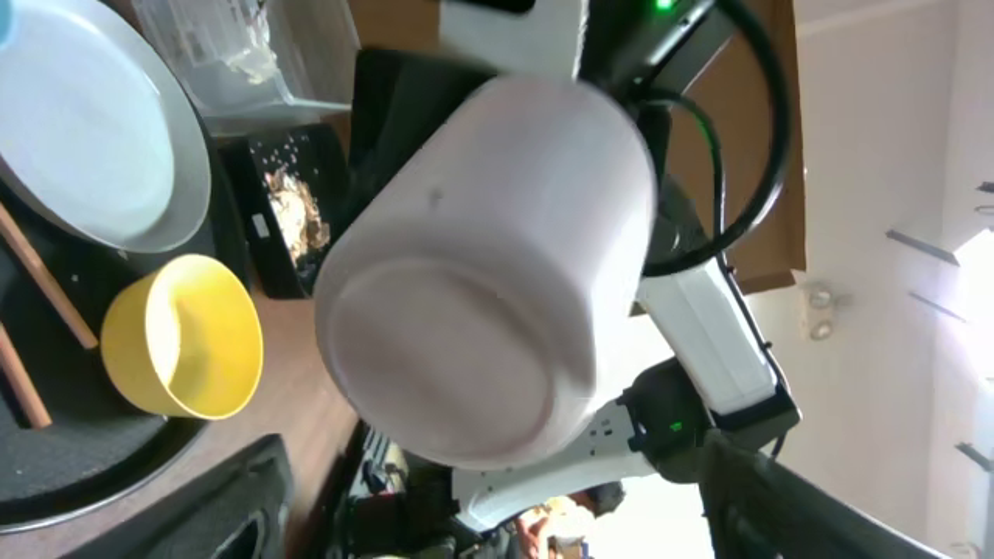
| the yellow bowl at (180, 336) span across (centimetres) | 11.4 |
